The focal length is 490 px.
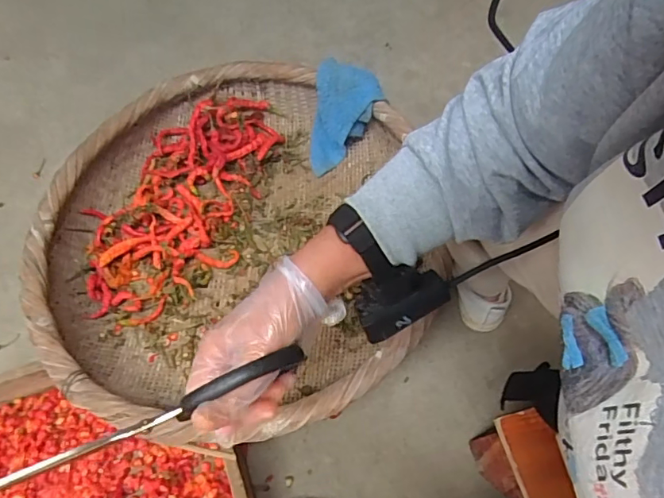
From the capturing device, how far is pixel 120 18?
1.111m

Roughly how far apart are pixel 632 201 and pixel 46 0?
134.7cm

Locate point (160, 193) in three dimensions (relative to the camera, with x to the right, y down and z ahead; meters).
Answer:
(-0.255, -0.083, 0.723)

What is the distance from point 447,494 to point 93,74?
103.5 centimetres

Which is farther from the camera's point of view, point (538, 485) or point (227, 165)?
point (227, 165)

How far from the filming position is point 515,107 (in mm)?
316

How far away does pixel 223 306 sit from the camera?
2.129ft

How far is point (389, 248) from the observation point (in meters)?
0.345

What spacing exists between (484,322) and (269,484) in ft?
1.272

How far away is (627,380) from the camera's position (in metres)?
0.233

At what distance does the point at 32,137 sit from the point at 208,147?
1.360 feet

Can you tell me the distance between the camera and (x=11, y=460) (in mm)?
620

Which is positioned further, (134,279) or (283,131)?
(283,131)

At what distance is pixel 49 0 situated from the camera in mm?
1142

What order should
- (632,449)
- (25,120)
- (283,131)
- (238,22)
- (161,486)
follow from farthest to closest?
(238,22) > (25,120) > (283,131) > (161,486) > (632,449)

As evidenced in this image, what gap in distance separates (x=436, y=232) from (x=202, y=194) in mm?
469

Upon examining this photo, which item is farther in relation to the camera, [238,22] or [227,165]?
[238,22]

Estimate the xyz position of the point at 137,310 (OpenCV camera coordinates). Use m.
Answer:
(-0.257, 0.081, 0.641)

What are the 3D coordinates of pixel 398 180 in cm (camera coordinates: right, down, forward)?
(4.7, -4.9, 34.8)

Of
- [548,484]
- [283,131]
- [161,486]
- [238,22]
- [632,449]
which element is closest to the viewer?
[632,449]

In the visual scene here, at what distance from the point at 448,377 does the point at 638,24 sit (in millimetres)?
608

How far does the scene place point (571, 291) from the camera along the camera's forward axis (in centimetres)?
27.5

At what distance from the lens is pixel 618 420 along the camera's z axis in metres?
0.223
